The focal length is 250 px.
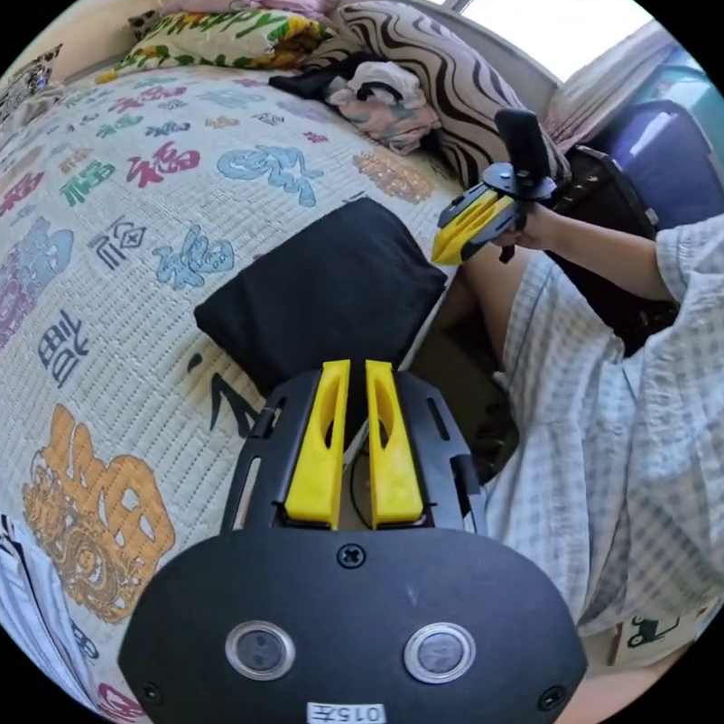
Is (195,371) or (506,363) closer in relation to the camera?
(195,371)

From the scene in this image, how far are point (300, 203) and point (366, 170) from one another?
17.9cm

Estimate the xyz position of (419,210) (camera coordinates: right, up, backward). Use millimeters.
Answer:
(96, 251, -373)

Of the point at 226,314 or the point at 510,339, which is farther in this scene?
the point at 510,339

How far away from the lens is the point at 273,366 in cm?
16.8

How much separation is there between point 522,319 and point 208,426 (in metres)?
0.406

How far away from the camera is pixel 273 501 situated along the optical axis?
62 millimetres

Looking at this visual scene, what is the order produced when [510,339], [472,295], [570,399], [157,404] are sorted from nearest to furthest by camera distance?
[157,404], [570,399], [510,339], [472,295]

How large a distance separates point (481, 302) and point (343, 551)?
1.526ft

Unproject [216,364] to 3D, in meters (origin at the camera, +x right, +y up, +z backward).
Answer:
(-0.120, -0.002, -0.189)

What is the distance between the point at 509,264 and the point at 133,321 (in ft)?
1.664

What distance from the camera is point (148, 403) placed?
155 mm

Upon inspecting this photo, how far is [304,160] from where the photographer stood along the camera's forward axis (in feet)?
1.023

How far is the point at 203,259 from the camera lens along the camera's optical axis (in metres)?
0.206

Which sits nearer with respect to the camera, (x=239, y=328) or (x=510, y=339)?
(x=239, y=328)

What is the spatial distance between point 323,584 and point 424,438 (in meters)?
0.054

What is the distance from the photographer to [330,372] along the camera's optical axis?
11.2 centimetres

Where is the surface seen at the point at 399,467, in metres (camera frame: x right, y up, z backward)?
(0.011, -0.032, -0.072)

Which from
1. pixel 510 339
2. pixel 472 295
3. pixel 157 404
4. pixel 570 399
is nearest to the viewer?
pixel 157 404

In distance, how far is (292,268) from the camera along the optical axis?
0.192 m

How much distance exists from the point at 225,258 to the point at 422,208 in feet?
1.084

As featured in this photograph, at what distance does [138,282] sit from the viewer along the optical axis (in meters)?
0.172

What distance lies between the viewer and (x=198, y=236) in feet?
0.687
